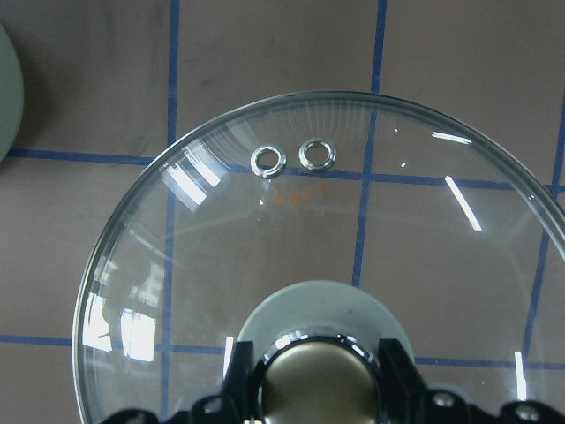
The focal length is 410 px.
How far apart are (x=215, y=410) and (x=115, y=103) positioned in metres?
0.45

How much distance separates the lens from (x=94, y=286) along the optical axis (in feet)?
0.65

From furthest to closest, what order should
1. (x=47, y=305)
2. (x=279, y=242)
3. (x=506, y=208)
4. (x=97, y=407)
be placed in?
(x=47, y=305), (x=506, y=208), (x=279, y=242), (x=97, y=407)

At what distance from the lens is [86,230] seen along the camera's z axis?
1.646 feet

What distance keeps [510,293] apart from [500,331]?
0.05 metres

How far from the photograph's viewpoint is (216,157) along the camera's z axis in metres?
0.21

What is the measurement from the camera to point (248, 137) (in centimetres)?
21.1

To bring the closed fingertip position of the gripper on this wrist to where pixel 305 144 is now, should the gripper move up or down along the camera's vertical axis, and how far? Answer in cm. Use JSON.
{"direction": "up", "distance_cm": 9.5}

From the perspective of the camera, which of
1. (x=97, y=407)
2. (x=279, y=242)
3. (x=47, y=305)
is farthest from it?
(x=47, y=305)

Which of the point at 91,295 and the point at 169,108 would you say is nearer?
the point at 91,295

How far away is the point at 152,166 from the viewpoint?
0.665 ft

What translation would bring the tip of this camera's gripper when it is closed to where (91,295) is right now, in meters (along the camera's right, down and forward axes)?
(-0.106, -0.018, 0.037)

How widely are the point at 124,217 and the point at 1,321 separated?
1.469ft

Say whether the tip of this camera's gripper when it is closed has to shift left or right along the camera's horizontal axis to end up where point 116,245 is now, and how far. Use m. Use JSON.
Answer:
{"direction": "left", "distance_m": 0.096}

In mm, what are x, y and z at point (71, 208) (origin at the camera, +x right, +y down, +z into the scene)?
(-264, -2, 496)

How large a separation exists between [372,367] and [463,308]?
44.3cm

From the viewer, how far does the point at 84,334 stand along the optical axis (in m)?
0.20

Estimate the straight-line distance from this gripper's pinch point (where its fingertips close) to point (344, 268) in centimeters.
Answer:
35.7

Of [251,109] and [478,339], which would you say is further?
[478,339]

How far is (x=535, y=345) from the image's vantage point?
51.6 cm

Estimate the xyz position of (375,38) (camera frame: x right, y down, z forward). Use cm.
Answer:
(10.2, -19.9, 47.5)

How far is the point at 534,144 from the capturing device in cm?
49.9

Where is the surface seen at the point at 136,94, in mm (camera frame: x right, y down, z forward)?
(-177, -135, 477)

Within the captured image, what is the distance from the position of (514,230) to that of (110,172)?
19.08 inches

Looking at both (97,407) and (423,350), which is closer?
(97,407)

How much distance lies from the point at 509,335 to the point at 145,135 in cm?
51.8

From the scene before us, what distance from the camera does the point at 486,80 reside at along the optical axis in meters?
0.49
